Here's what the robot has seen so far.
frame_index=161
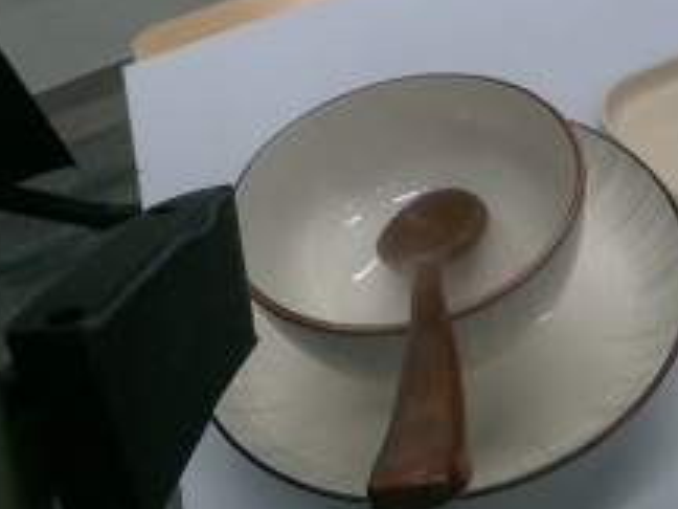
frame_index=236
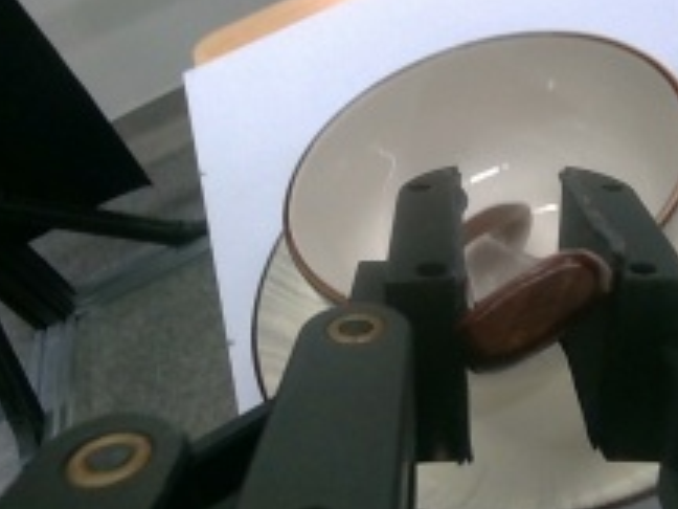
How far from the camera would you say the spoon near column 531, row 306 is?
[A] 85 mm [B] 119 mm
[A] 85 mm
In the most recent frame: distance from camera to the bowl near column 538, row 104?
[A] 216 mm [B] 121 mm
[A] 216 mm
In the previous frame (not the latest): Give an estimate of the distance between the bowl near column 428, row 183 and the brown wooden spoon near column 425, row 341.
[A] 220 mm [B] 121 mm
[B] 121 mm
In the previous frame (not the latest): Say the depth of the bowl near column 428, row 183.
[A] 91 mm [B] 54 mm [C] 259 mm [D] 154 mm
[C] 259 mm
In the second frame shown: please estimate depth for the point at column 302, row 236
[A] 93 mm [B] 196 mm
[B] 196 mm
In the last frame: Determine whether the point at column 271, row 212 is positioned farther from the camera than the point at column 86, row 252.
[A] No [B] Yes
[A] No
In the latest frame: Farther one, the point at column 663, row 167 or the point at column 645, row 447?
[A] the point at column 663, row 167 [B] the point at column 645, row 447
[A] the point at column 663, row 167
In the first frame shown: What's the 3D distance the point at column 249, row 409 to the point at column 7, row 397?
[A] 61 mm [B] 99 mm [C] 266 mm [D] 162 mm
[D] 162 mm
